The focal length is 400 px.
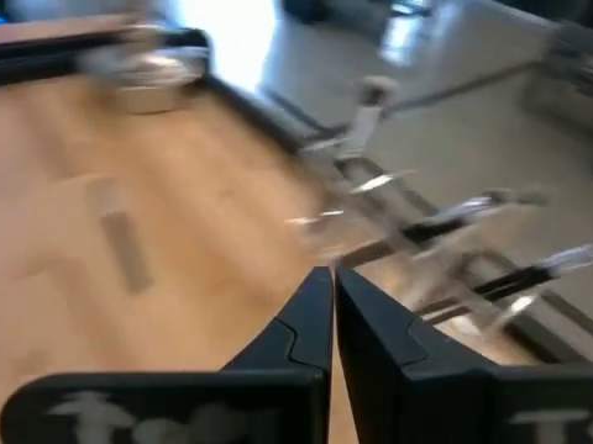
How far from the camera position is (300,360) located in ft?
0.20

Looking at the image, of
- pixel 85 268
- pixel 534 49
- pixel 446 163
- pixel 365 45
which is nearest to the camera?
pixel 85 268

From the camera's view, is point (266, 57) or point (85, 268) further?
point (266, 57)

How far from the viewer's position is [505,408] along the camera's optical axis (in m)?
0.04

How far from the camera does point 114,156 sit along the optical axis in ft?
1.31

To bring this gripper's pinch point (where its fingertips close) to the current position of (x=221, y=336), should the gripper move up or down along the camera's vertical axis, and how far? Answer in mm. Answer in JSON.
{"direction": "down", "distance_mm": 61}

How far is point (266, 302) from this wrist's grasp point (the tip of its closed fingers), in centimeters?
19.9

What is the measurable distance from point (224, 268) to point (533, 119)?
9.025ft

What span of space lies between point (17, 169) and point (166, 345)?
0.24m

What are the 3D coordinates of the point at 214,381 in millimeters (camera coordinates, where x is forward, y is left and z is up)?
(35, 7, -14)

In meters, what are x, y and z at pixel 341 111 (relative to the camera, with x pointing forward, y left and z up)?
(2.234, -0.252, 0.616)

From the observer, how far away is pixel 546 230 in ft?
5.63

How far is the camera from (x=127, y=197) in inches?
14.17

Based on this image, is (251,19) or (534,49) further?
(534,49)

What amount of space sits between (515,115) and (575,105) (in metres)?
0.61

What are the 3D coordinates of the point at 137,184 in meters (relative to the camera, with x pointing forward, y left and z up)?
(0.375, 0.148, 0.035)

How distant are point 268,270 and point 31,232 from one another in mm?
190

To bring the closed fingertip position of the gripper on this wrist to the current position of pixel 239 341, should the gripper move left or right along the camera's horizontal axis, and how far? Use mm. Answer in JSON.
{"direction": "left", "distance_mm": 51}

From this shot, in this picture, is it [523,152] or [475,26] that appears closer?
[523,152]

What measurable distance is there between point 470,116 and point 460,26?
182.1cm

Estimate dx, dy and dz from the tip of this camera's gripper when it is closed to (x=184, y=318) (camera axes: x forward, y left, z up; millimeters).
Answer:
(173, 90, -50)

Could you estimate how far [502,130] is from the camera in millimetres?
2329

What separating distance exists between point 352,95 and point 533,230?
1.25 m

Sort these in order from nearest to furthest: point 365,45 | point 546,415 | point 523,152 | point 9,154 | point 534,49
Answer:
point 546,415
point 9,154
point 523,152
point 365,45
point 534,49

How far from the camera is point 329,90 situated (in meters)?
2.40

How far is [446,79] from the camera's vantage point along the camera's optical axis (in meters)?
2.75

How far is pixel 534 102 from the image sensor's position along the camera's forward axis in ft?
8.72
